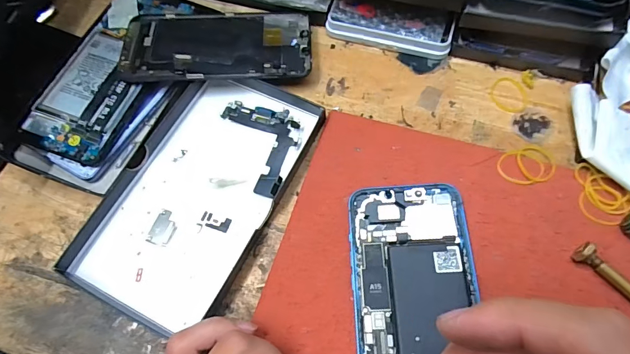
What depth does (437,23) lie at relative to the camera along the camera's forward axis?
29.9 centimetres

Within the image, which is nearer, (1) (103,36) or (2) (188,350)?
(2) (188,350)

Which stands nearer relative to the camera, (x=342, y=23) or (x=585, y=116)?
(x=585, y=116)

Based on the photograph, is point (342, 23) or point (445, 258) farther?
point (342, 23)

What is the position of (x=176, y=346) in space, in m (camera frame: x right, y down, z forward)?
(-0.072, 0.088, 0.200)

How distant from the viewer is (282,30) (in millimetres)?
306

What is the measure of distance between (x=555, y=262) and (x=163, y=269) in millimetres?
246

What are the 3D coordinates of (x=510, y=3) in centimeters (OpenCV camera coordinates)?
(13.2, -11.7, 25.9)

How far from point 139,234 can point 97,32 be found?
0.168m

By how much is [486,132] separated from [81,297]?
0.296 metres

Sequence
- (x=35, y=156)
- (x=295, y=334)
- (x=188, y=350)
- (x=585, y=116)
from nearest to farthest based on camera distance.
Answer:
(x=188, y=350) → (x=295, y=334) → (x=585, y=116) → (x=35, y=156)

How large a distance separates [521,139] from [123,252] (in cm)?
28.2

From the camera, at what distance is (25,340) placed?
0.781ft

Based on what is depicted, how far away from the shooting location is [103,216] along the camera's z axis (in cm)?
25.6

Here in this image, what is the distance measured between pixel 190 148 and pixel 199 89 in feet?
0.156

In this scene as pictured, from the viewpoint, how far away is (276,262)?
9.68 inches

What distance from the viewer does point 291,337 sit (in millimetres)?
224

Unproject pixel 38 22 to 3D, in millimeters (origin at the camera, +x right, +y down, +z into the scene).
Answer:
(-230, -129, 329)

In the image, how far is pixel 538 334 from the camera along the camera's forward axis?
0.106 m

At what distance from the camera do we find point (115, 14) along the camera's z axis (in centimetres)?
31.2

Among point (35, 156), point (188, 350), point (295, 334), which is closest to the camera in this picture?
point (188, 350)

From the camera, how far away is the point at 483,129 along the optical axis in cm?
27.8

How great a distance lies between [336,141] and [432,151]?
6.8 cm
